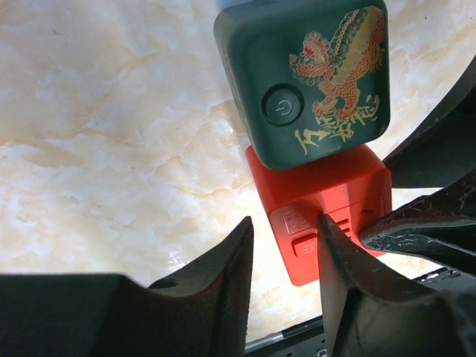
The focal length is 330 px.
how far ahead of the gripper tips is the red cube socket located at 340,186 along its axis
0.010 meters.
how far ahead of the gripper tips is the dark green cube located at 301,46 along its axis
0.023 meters.
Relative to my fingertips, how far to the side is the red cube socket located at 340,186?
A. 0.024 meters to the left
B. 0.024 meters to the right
B. 0.024 meters to the right
